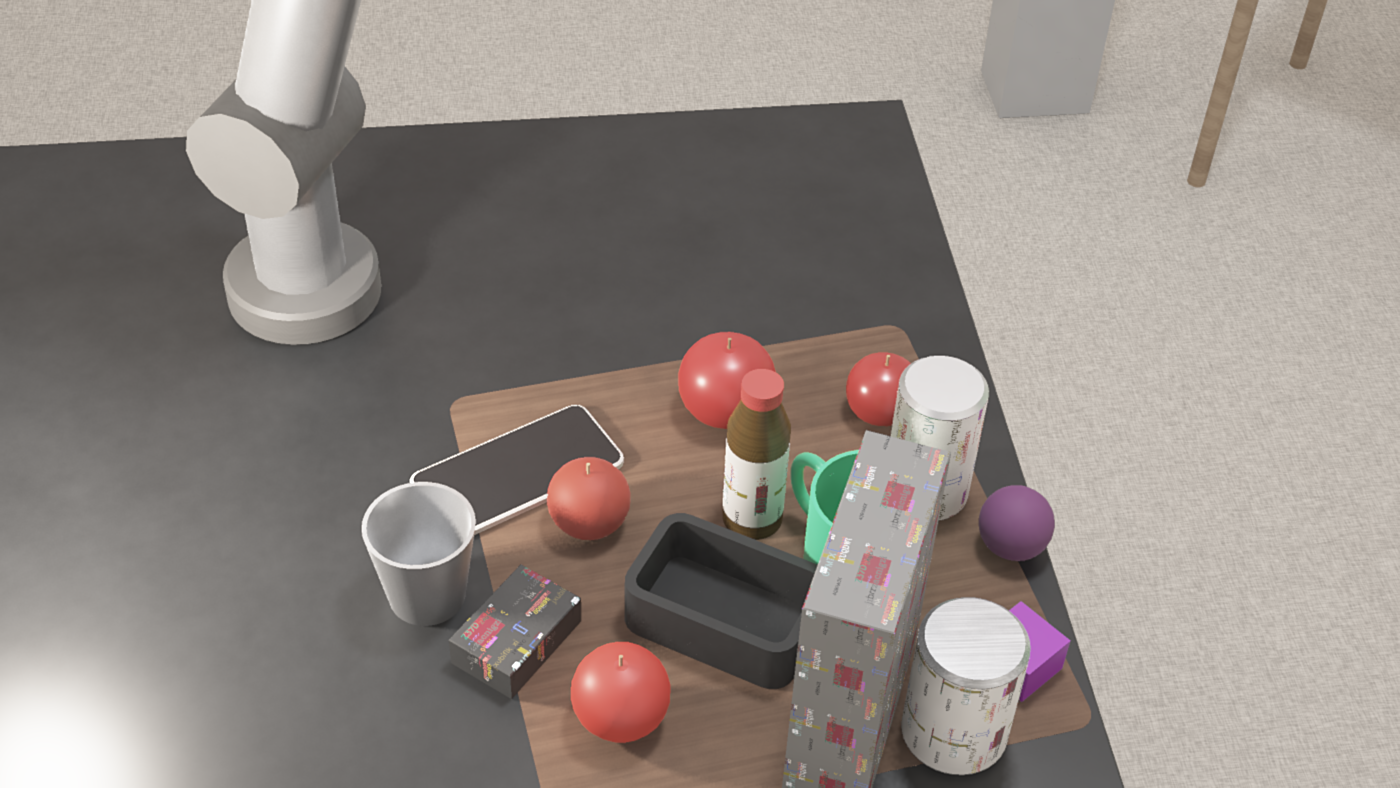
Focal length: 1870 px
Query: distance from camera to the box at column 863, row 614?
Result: 1.11 meters
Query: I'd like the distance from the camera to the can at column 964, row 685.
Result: 1.20 meters
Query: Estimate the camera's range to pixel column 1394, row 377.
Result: 2.55 meters
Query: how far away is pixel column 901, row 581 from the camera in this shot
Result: 1.13 meters
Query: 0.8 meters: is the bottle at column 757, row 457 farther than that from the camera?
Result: yes
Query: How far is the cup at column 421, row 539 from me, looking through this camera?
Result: 1.37 meters
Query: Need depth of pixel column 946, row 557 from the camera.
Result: 1.41 meters
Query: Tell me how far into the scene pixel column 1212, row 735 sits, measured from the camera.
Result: 2.14 meters
